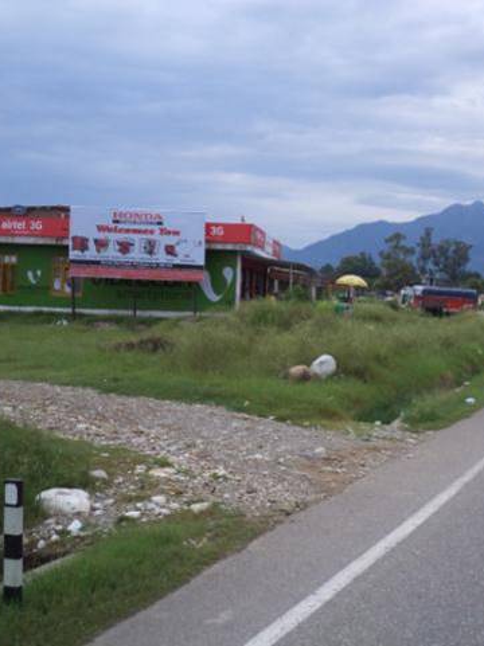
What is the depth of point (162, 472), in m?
9.023
